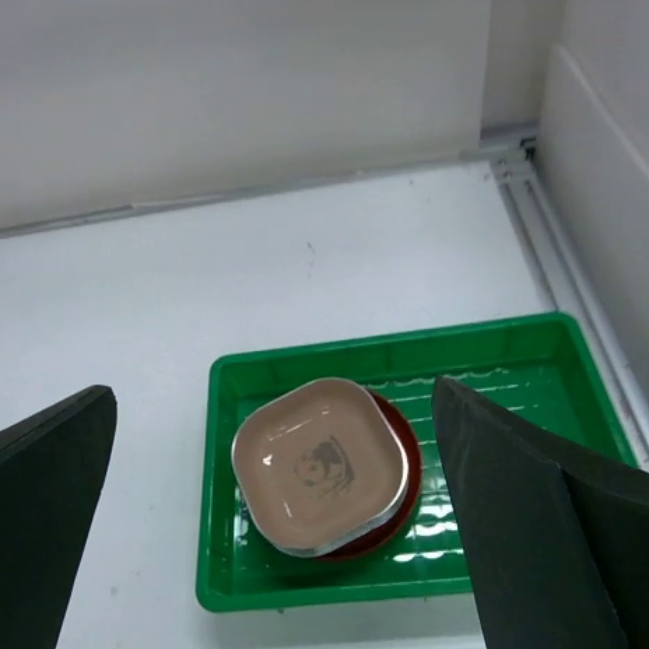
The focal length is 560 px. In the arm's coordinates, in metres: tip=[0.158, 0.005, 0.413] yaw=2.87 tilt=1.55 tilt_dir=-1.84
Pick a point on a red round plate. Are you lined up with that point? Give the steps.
Red round plate: at (365, 544)
Spot straight below the gripper: (380, 642)
Gap right in the image ≈ -0.003 m
Gap up in the image ≈ 0.070 m
Image right, in the arm's axes = (cos(yaw), sin(yaw)) = (cos(2.87), sin(2.87)) = (-0.963, 0.268)
Image up, in the arm's axes = (-sin(yaw), cos(yaw)) = (-0.268, -0.963)
Move = gap right * image right + gap up * image up = -0.003 * (-0.963, 0.268) + 0.070 * (-0.268, -0.963) = (-0.016, -0.068) m
New position = tip + move = (0.158, 0.005) + (-0.016, -0.068) = (0.142, -0.063) m
Length of the move = sqrt((-0.016)^2 + (-0.068)^2) = 0.070 m
Lined up (within 0.02 m)? 0.070 >= 0.02, so no
